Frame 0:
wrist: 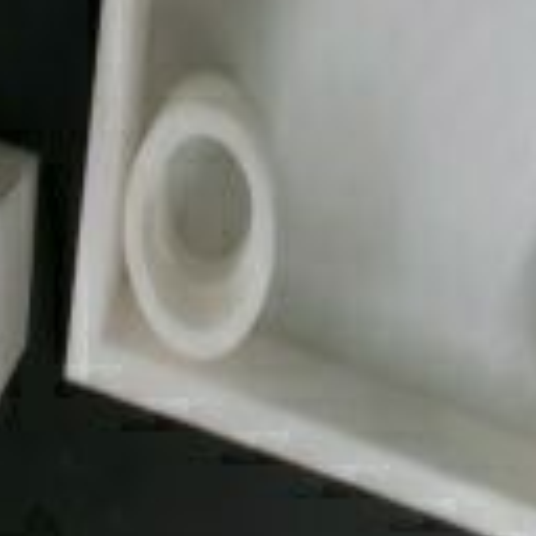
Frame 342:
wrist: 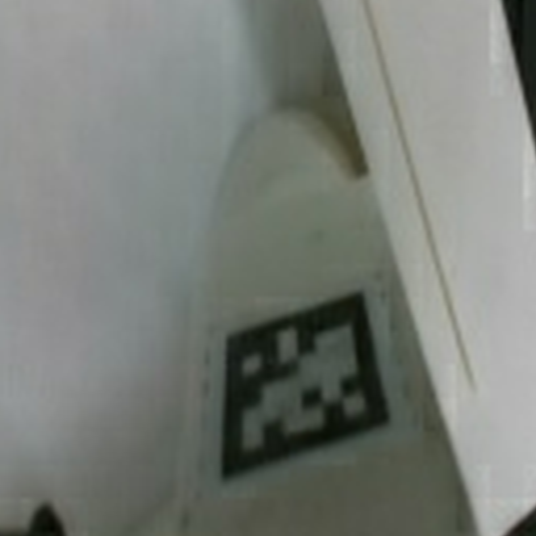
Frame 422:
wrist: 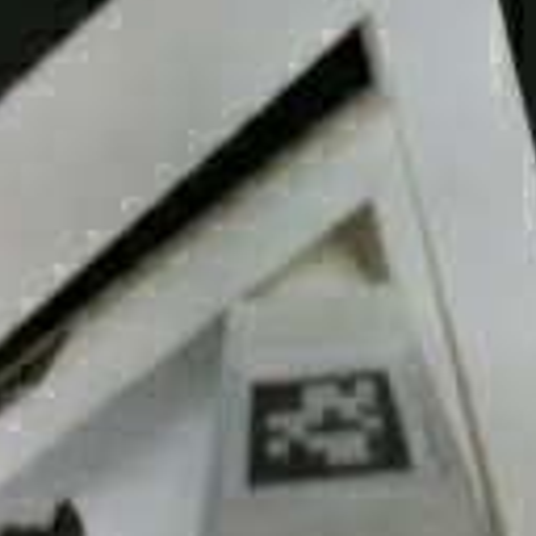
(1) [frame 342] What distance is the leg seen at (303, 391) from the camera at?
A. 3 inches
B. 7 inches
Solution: A
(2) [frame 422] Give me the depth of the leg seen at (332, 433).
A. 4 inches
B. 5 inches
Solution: A
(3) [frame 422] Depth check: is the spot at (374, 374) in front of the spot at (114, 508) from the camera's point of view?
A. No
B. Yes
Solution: B
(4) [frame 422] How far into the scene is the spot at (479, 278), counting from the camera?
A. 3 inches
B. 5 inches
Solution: B
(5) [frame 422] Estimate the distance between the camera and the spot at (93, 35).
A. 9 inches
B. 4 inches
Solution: B
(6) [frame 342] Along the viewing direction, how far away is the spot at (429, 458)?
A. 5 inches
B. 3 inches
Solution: B
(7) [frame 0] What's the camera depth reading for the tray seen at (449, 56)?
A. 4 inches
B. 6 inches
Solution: B
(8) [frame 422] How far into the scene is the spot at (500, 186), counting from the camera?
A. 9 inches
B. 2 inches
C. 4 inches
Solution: C
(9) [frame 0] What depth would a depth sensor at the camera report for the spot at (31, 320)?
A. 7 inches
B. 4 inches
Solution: A
